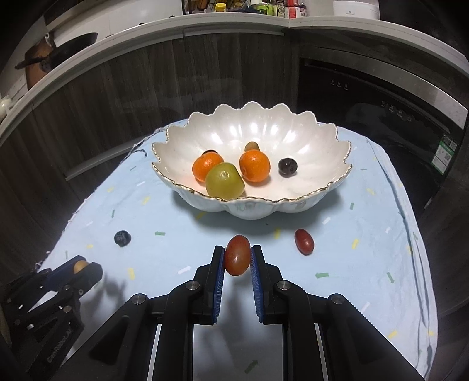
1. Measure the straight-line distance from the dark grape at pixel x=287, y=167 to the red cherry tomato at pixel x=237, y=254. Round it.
7 inches.
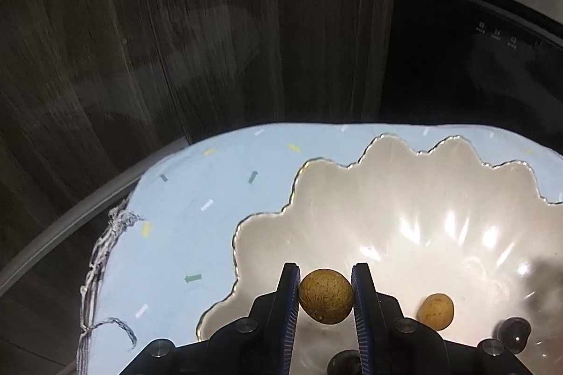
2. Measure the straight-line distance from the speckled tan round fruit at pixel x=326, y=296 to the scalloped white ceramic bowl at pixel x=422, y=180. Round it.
6 inches.
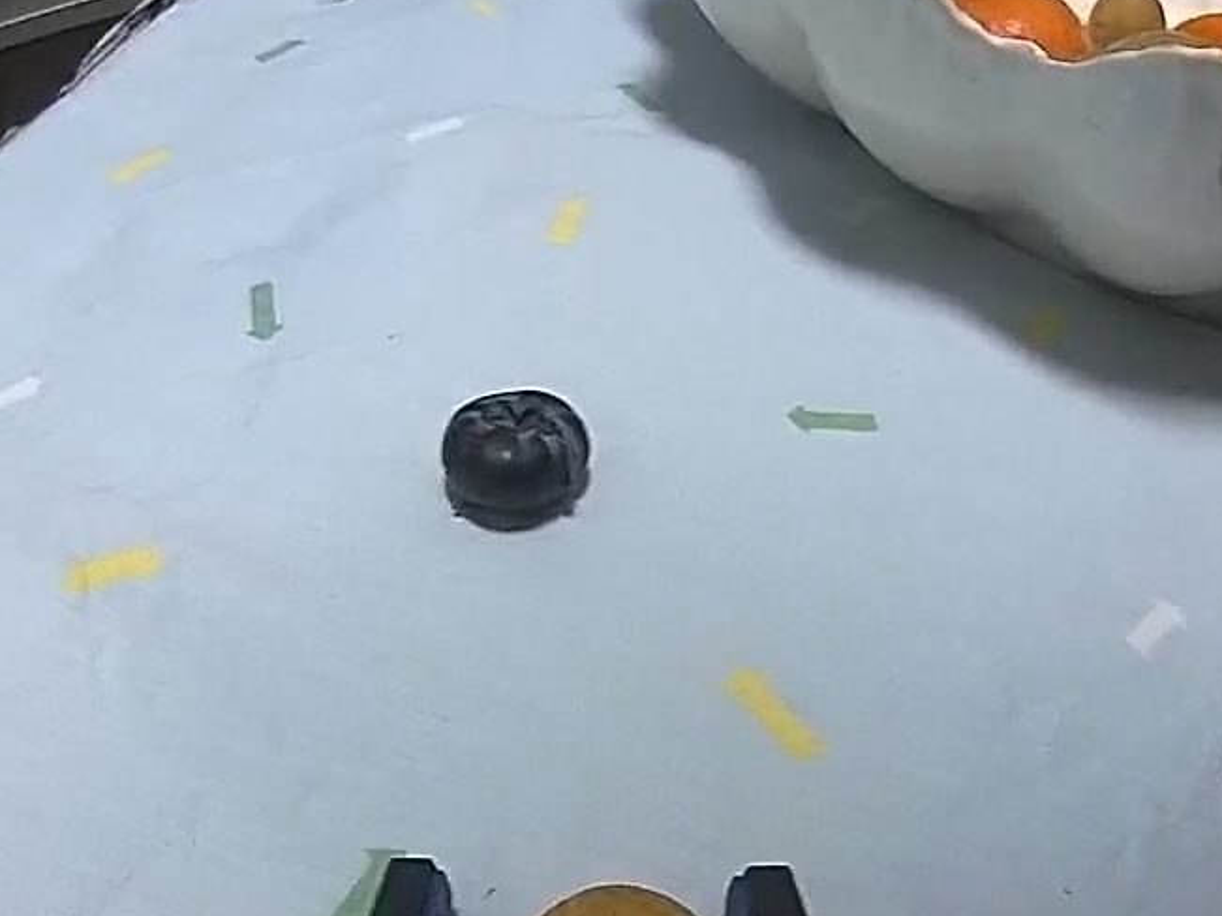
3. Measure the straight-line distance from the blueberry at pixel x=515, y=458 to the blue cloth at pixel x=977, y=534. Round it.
3 inches.
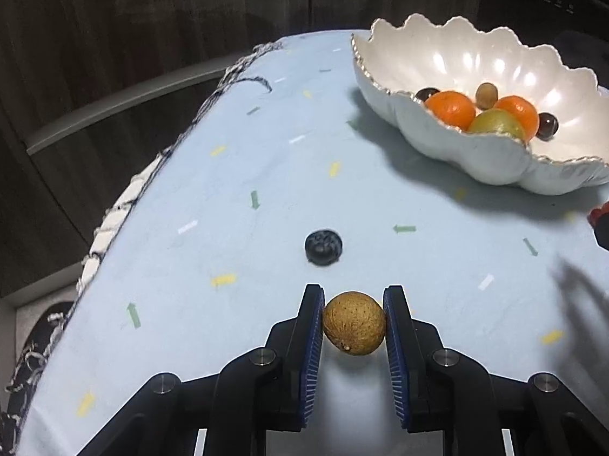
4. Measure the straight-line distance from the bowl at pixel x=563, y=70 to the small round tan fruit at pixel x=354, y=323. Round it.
15 inches.
